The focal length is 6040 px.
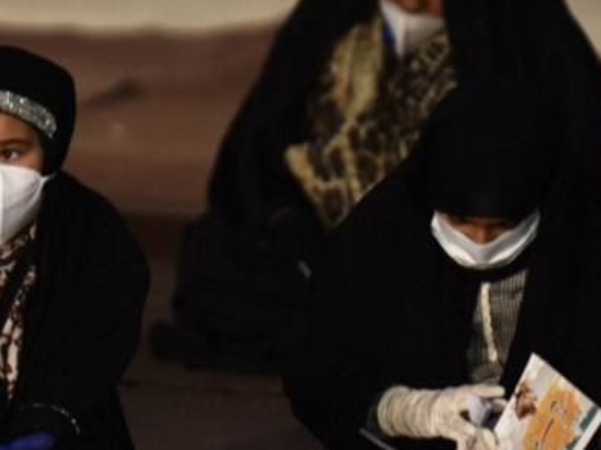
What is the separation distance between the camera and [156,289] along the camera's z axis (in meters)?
14.4

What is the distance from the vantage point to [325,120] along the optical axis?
496 inches

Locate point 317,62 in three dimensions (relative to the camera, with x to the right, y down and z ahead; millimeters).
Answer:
(35, -341, 12637)

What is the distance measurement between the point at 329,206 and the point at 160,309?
5.00 feet

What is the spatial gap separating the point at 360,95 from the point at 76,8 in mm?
10338

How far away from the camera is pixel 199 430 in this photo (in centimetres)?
1139

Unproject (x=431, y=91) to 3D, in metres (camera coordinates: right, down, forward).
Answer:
(0.26, -0.27, 12.20)

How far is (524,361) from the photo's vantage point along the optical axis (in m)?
8.99

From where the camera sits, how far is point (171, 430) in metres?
11.4

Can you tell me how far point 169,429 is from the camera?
1139 cm

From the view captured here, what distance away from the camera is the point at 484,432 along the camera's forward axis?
8444 millimetres

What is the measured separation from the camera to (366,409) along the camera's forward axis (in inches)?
352

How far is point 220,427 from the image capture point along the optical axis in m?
11.4

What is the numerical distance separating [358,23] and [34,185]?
12.2ft

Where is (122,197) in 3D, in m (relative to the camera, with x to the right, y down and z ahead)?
(-0.47, -0.07, 16.07)
